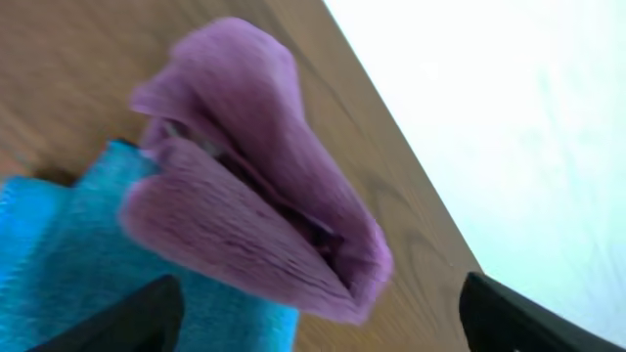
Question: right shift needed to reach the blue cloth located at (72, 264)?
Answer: Nope.

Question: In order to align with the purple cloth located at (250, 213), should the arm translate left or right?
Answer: My answer: left.

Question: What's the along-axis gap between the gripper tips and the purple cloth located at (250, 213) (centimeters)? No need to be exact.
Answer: 5 cm more.

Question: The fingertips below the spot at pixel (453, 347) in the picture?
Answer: Nope.

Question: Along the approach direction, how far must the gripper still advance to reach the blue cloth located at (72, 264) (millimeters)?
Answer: 26 mm from the fingertips.

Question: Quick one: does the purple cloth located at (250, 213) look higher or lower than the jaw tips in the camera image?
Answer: The purple cloth located at (250, 213) is higher in the camera image.

